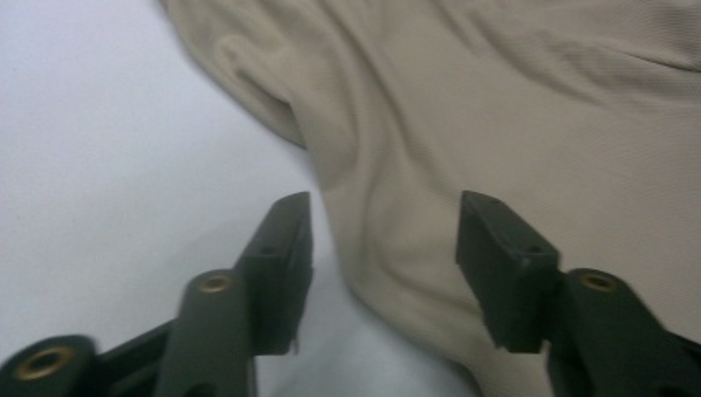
### Range to pixel column 343, row 315? (Unit: cm)
12.3 centimeters

### I need to know if pixel column 495, row 368 is closer than 20 centimeters to the camera.
yes

### How far back from the lens is pixel column 116, row 361? (Unit: cm)
6.0 centimeters

### Pixel column 493, row 118 or pixel column 493, row 33: which one is nearer the camera?
pixel column 493, row 118

### At what distance from the camera does pixel column 189, row 32 appear? (Unit: cm)
18.4 centimeters

### Is distance camera to pixel column 313, row 90 smaller than 30 centimeters?
yes

### Find the real distance, not the image one, between pixel column 189, row 32 and pixel column 493, row 33. (Unit: cm)
16.3 centimeters

